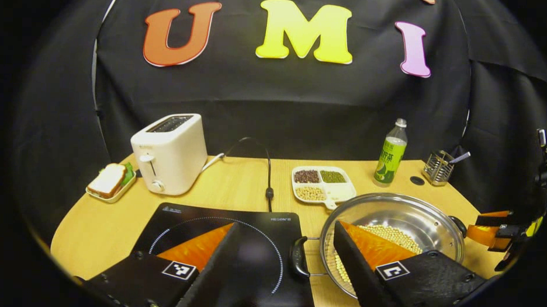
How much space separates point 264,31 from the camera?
0.47 meters

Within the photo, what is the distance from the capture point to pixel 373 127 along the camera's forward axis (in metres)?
0.60

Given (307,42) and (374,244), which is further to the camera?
(307,42)

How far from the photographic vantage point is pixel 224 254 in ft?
0.32

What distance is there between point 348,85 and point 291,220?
51.4 cm

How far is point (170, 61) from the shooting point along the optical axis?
1.638ft

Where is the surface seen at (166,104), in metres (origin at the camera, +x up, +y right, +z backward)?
(0.196, -0.391, -0.576)

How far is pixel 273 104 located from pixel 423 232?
22.27 inches

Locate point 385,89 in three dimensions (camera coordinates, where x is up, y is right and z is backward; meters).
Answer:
(0.258, 0.395, -0.538)

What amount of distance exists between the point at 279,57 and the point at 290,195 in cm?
45.3

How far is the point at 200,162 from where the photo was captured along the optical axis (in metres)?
0.42

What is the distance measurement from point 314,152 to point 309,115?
0.519ft

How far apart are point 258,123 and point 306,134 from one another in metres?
0.17

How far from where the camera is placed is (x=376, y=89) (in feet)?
1.78

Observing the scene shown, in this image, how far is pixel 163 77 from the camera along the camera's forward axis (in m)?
0.53

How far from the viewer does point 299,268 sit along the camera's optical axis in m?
0.17

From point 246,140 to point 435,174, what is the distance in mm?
629

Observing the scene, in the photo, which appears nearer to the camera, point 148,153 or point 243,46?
point 148,153

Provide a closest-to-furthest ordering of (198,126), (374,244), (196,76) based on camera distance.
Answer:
(374,244)
(198,126)
(196,76)

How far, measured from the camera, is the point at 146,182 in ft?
1.00

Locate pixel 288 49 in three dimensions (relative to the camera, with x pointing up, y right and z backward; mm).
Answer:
(364, 38, -491)

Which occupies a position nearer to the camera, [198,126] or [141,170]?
[141,170]

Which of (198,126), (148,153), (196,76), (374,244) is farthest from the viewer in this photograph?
(196,76)
